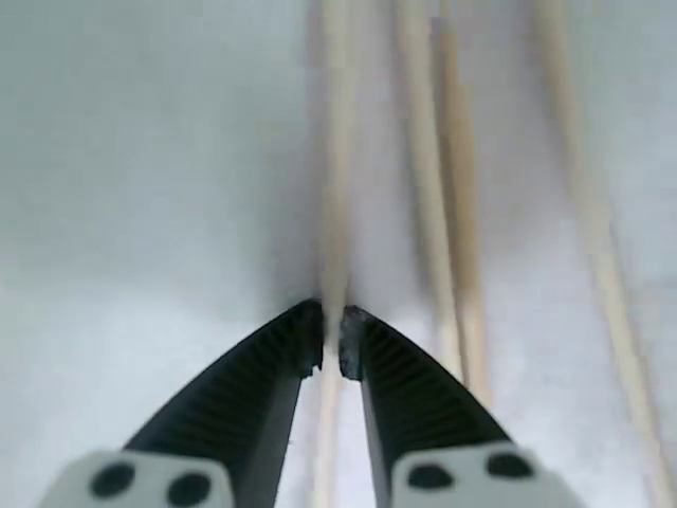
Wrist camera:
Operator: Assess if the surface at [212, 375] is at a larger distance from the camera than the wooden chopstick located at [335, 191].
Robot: no
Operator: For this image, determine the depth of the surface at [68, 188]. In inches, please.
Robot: 4.7
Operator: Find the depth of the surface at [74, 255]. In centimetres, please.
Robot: 12.5
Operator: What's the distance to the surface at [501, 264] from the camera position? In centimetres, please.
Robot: 13.3
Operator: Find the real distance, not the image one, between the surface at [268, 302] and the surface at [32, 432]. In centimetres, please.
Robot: 8.3
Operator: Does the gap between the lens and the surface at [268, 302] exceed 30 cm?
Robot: no
